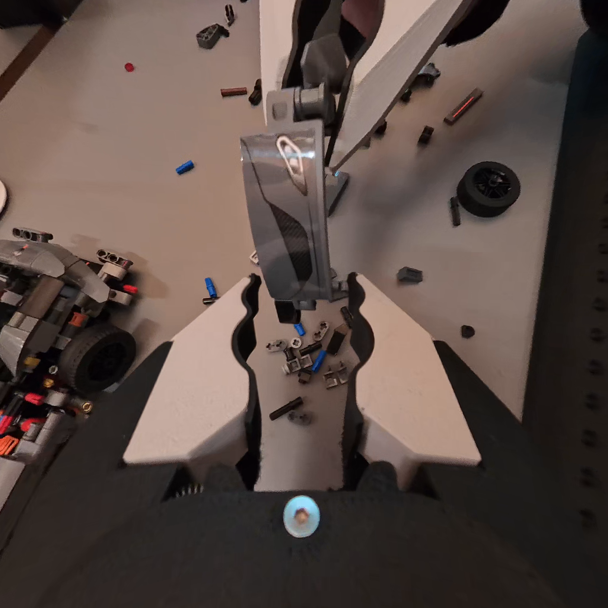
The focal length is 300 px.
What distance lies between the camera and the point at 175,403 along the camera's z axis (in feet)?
0.24

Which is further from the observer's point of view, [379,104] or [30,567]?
[379,104]

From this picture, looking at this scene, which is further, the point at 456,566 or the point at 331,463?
the point at 331,463

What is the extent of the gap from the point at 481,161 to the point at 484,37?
149 millimetres

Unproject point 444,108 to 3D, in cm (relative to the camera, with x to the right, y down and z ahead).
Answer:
(12.7, -17.7, 27.4)

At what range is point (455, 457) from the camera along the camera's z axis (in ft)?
0.20

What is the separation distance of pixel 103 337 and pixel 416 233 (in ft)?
0.75

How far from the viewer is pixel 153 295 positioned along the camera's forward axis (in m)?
0.23

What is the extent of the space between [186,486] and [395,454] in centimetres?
4.4

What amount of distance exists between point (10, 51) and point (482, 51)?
1.536 feet

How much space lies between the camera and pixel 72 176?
0.26 meters

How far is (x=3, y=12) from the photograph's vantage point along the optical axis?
0.30 m

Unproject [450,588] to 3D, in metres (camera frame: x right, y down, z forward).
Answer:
(0.020, 0.040, 0.041)

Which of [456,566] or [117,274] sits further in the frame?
[117,274]

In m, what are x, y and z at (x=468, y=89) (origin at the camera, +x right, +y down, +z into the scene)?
(0.151, -0.197, 0.280)

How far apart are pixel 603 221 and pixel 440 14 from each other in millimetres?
218

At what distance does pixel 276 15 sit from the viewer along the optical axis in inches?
3.69

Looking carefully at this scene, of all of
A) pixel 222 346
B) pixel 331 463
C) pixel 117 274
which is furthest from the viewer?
pixel 117 274

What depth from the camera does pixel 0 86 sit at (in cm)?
29.2

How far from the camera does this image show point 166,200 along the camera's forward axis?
251 millimetres

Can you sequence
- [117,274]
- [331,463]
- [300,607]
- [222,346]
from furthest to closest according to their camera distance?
[117,274] → [331,463] → [222,346] → [300,607]

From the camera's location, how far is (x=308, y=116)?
0.09 metres

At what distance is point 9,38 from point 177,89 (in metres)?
0.20
